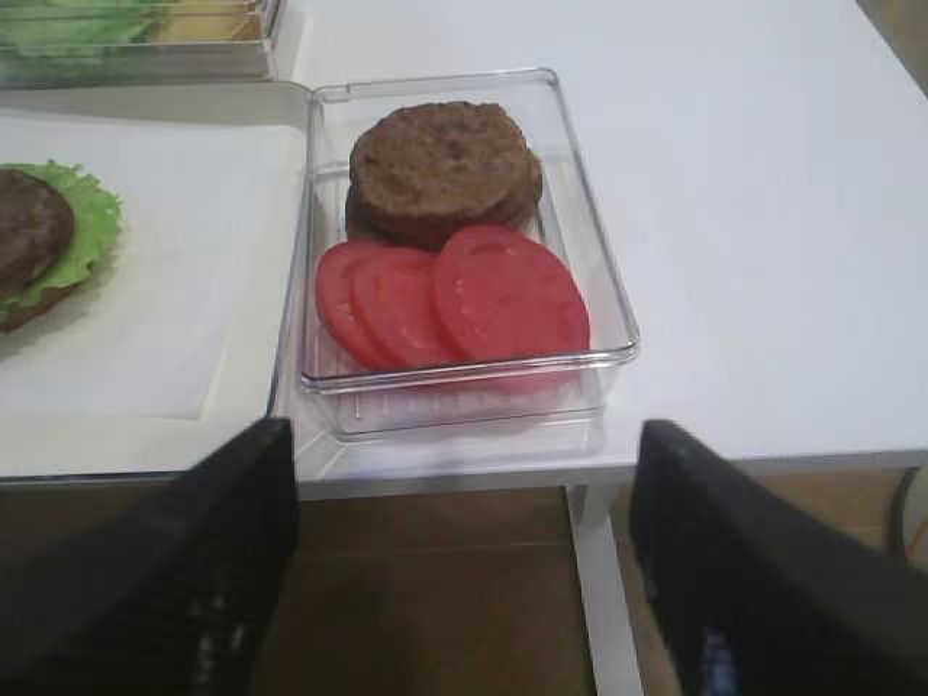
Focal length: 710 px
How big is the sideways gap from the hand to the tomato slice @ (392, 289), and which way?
0.031 meters left, approximately.
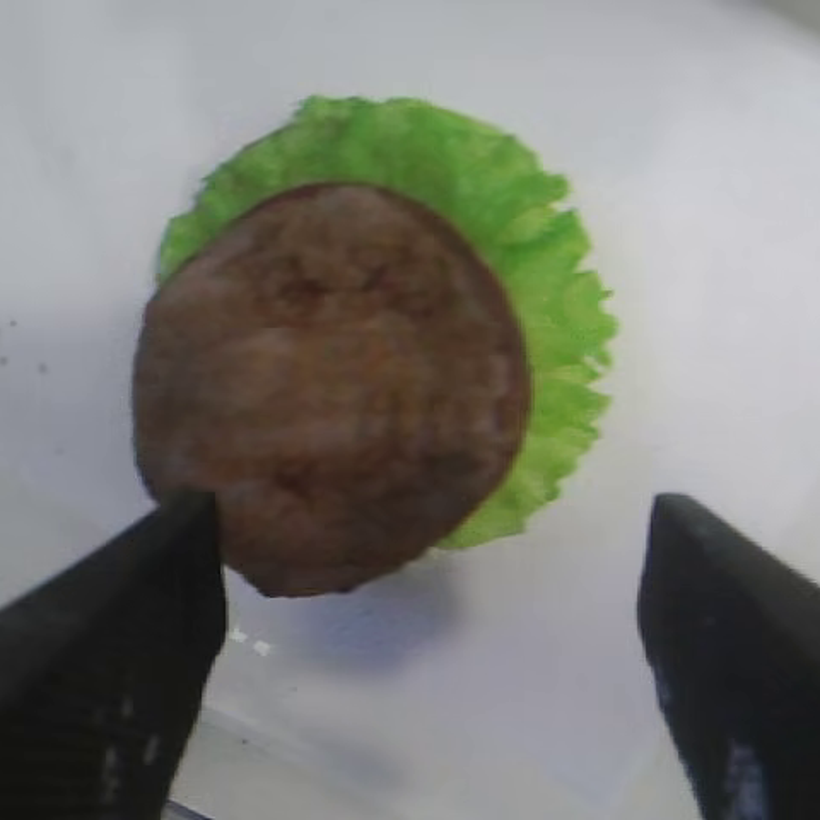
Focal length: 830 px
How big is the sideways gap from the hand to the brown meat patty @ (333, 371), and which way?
0.022 meters left, approximately.
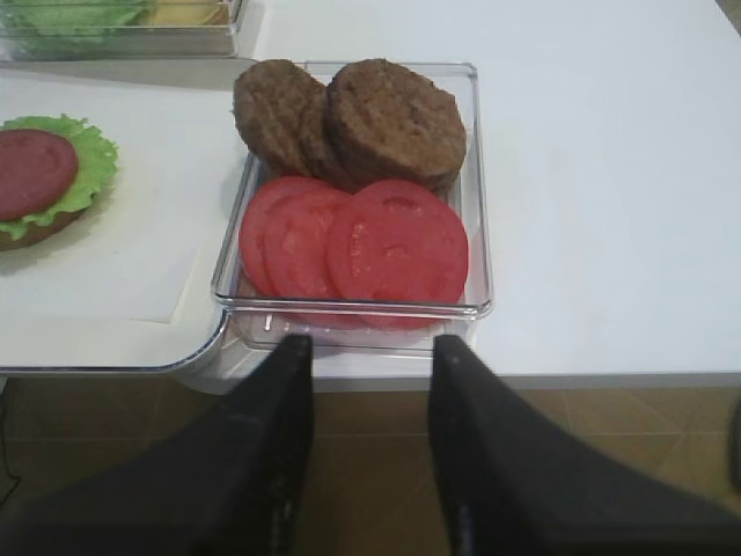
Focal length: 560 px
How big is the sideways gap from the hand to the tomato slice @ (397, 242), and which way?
0.014 meters right, approximately.
